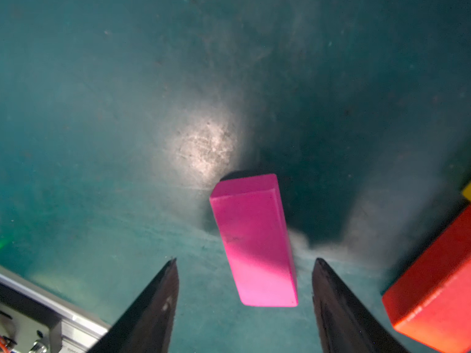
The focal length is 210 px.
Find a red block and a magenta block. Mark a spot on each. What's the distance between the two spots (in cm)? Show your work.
Red block: at (463, 287), depth ≈ 8.1 cm
Magenta block: at (253, 239), depth ≈ 9.1 cm
Difference across the image ≈ 8.2 cm
Depth difference = 9.1 - 8.1 = 1.0 cm
Straight-line distance = sqrt(difference across the image^2 + depth difference^2) = sqrt(8.2^2 + 1.0^2) = 8.3 cm
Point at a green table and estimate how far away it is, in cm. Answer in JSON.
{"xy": [72, 111], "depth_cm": 10.6}
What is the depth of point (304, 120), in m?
0.09
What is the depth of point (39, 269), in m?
0.16
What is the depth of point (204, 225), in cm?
11.3
